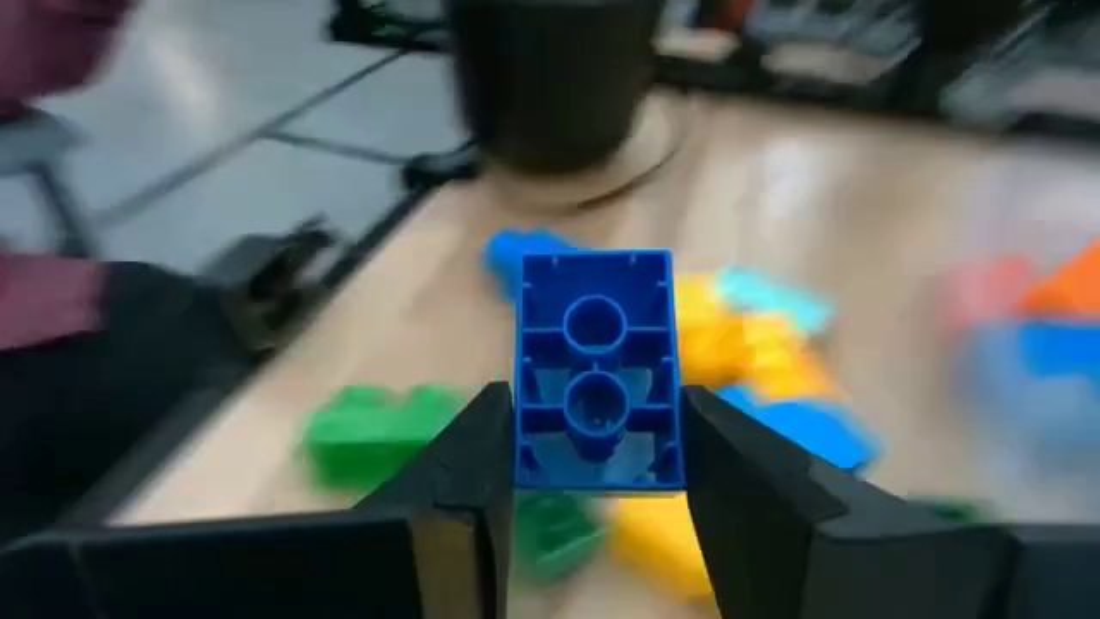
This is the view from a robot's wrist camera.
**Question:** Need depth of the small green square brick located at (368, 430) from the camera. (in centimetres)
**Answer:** The camera is 21.9 cm from the small green square brick located at (368, 430).

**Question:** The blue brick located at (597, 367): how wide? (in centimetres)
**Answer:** My estimate is 2.9 cm.

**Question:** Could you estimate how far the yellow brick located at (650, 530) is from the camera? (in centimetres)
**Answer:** 19.8 cm or so.

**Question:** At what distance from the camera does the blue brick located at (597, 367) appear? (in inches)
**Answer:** 3.9 in or so.

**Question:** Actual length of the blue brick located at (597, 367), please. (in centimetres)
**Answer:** It comes to about 4.3 cm.

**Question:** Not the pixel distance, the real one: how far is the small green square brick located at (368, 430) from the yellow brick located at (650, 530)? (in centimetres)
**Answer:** Approximately 11.4 cm.

